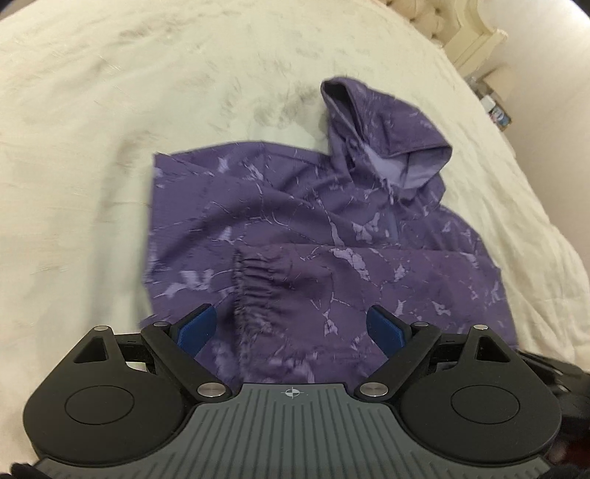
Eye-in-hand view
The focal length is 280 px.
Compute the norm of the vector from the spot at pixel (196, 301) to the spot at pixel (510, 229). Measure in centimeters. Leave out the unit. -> 57
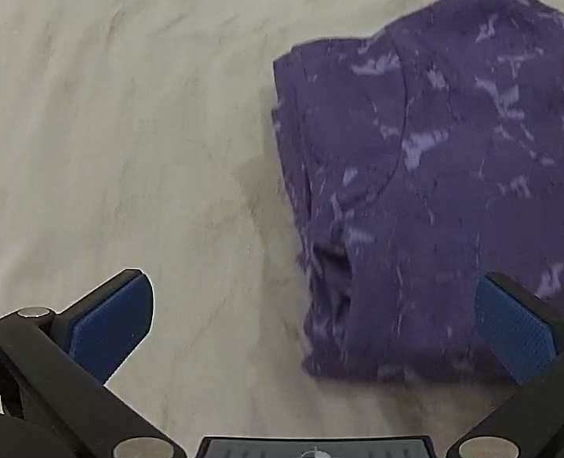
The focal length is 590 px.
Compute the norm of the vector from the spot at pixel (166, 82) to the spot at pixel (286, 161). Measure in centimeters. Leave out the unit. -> 13
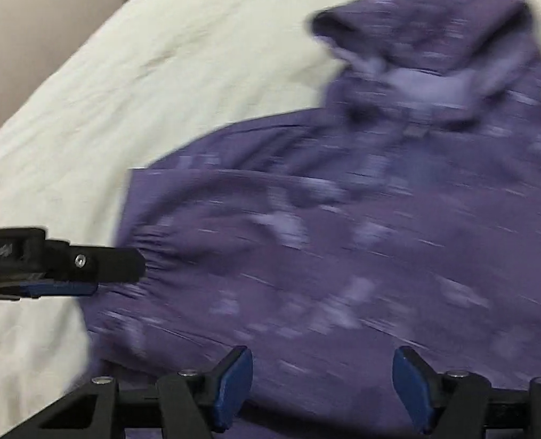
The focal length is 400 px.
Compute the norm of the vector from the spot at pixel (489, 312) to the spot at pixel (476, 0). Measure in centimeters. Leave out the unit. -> 31
